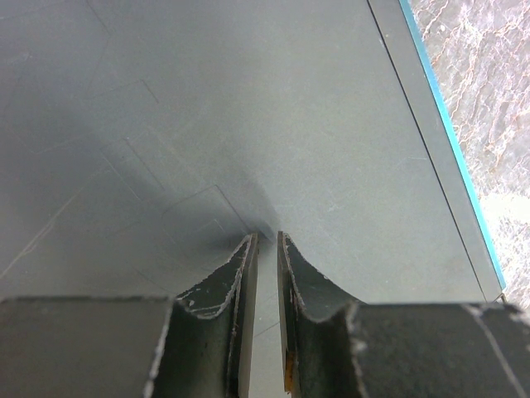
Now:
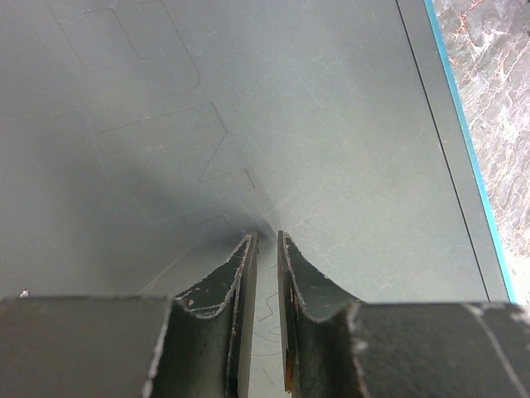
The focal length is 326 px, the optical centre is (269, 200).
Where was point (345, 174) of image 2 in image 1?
[270, 82]
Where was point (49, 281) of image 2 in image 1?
out of view
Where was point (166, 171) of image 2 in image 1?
[42, 89]
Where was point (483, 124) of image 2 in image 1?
[441, 27]
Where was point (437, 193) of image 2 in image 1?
[384, 99]
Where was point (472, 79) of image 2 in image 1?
out of view
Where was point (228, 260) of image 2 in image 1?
on the gripper
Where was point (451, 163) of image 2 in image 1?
[397, 63]
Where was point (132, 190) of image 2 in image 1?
[1, 115]
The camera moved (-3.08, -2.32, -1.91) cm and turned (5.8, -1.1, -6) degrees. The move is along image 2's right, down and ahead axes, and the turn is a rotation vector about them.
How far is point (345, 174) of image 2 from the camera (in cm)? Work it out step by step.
In image 1: (270, 82)
Lens distortion: small
Without the rotation = (270, 82) rotated by (-5.8, 1.1, 6) degrees = (286, 119)
Shift in x = 286 - 345 = -59 px
Pixels from centre = 286 - 269 = 17 px
Depth = (focal length * move right - pixels from centre * move ahead) / shift = (326 * (-3.08) - 17 * (-1.91)) / (-59) = (-1004.08 - (-32.47)) / (-59) = -971.61 / (-59) = 16.5 cm
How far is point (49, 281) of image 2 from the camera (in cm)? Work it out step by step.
In image 1: out of view, so can't triangulate
Depth by eye: about 13.2 cm
